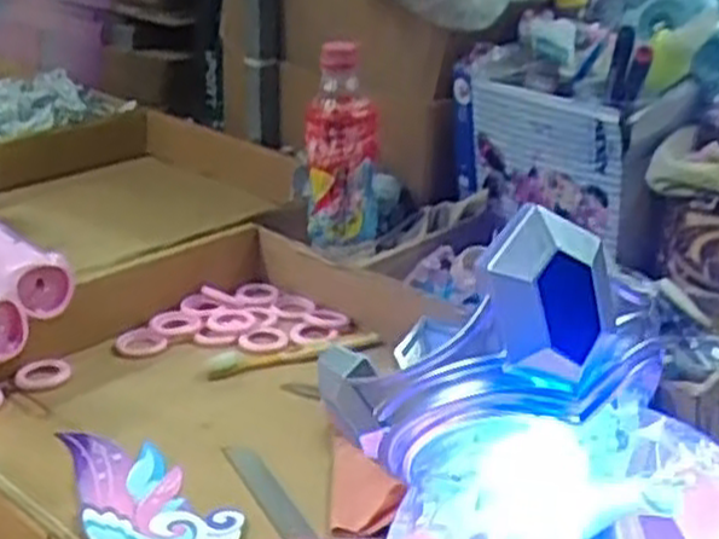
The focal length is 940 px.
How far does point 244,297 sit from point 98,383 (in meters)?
0.158

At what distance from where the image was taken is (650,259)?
0.782m

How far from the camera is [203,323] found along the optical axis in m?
0.718

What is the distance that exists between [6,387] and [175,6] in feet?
1.983

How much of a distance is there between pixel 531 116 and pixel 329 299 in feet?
0.726

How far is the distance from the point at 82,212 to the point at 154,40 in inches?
13.16

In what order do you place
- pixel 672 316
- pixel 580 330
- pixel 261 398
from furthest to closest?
pixel 672 316, pixel 261 398, pixel 580 330

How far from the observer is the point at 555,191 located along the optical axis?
2.647 ft

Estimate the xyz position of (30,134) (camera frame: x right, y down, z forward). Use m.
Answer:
(-0.346, -0.142, 0.990)

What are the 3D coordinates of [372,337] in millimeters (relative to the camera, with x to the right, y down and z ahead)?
(10, 52, 714)

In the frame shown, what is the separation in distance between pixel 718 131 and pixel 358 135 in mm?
288

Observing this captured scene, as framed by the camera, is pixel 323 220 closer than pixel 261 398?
No

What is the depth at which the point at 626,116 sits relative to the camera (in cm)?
74.2

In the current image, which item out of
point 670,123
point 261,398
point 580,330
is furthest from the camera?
point 670,123

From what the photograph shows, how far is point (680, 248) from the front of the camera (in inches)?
30.20

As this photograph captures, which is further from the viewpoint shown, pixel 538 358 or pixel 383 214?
pixel 383 214

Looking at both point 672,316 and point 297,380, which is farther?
point 672,316

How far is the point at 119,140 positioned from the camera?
1055 millimetres

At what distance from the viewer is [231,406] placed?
0.619 meters

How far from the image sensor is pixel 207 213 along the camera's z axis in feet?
3.299

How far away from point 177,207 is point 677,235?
0.522m

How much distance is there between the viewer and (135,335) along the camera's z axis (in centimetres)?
70.1

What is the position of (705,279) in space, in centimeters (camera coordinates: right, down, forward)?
(27.4, 0.8, 74.6)
